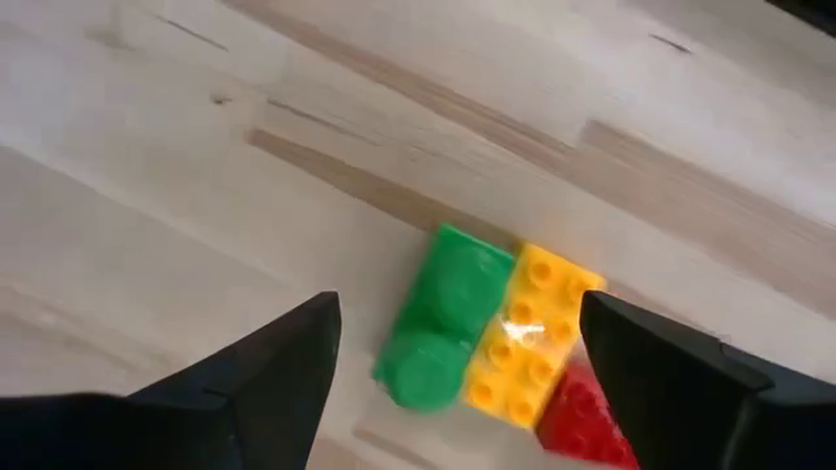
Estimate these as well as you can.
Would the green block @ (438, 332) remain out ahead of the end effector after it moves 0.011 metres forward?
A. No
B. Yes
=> B
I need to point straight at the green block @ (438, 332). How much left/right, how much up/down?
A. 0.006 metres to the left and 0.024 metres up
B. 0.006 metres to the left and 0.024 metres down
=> B
